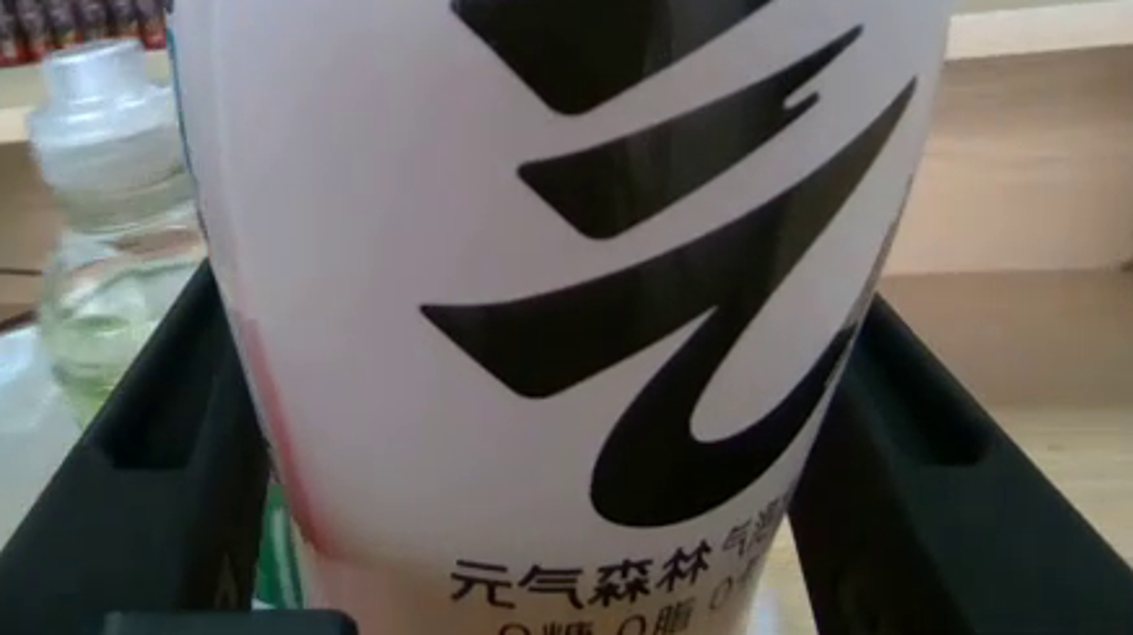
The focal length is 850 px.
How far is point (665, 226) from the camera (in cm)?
6.0
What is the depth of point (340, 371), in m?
0.07
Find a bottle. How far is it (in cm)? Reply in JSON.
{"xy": [545, 263], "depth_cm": 6.1}
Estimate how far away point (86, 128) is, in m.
0.20
